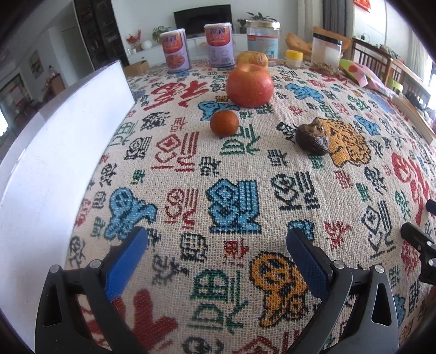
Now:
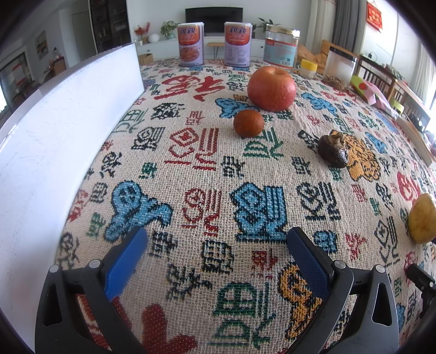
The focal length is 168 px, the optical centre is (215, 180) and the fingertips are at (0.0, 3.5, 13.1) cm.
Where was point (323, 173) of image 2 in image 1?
[301, 163]
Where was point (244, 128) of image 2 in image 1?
[219, 129]
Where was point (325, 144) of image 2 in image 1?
[301, 133]
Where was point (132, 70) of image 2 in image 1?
[120, 87]
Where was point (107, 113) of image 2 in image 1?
[101, 130]
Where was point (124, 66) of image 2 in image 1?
[112, 84]
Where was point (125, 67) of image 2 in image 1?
[113, 85]
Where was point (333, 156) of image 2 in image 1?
[309, 144]
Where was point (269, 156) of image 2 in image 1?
[245, 152]
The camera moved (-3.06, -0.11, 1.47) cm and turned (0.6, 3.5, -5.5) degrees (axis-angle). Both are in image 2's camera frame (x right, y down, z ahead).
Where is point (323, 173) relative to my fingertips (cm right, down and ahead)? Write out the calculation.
Same point in image 1: (301, 163)
Lens distortion: too large to triangulate
Depth ~ 14.5 cm
Right of the camera ~ 10.9 cm
Down from the camera ~ -0.7 cm
Offset = (right, down, depth) - fingertips = (10.9, -0.7, 14.5) - (0.0, 3.5, 13.1) = (10.9, -4.2, 1.4) cm
If I closed now, would that point be between the fingertips? no
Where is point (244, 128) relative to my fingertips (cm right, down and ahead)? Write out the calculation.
Same point in image 1: (219, 129)
Lens distortion: small
With the camera's turn undone = (219, 129) rotated by (-0.6, -3.5, 5.5) degrees = (214, 131)
Shift in x = 214 - 244 = -30 px
Pixels from centre = 214 - 215 = -1 px
Depth = (focal length * move right - pixels from centre * move ahead) / shift = (168 * (-3.06) - (-1) * 1.47) / (-30) = (-514.08 - (-1.47)) / (-30) = -512.61 / (-30) = 17.1 cm
Right of the camera ~ 3.0 cm
Down from the camera ~ -5.5 cm
Offset = (right, down, depth) - fingertips = (3.0, -5.5, 17.1) - (0.0, 3.5, 13.1) = (3.0, -9.0, 4.0) cm
If I closed now, would that point be between the fingertips? no
